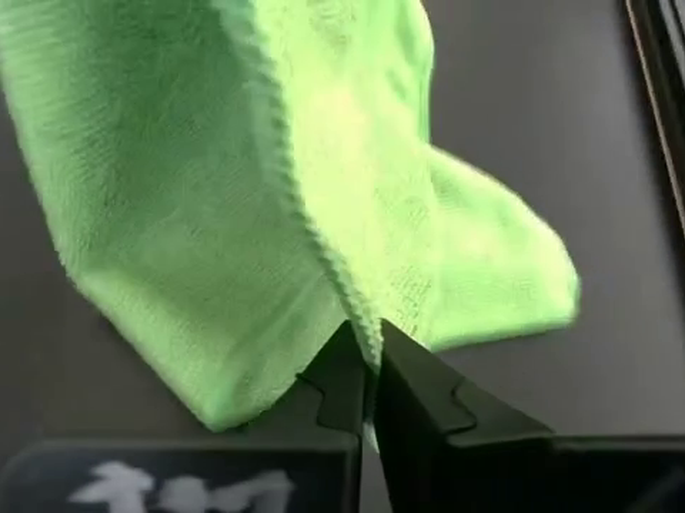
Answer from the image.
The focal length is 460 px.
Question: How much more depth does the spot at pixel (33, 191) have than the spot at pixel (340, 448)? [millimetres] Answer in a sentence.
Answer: In this image, the spot at pixel (33, 191) is behind the spot at pixel (340, 448) by roughly 134 millimeters.

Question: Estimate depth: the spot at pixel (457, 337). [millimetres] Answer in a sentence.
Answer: The picture puts the spot at pixel (457, 337) at a depth of 188 millimeters.

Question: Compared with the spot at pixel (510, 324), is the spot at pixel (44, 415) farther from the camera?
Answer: no

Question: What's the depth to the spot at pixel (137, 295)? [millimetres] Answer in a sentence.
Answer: The range from the camera to the spot at pixel (137, 295) is 146 millimeters.

